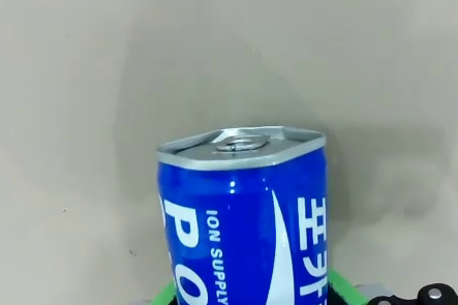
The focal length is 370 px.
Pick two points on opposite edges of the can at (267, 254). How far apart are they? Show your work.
Actual span ~ 4.5 cm
Opposite edges: (170, 259), (325, 252)
Apparent span = sqrt((325 - 170)**2 + (259 - 252)**2) = 155 px
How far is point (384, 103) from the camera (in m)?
0.14
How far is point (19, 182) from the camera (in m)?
0.16
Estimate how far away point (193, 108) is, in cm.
15.0
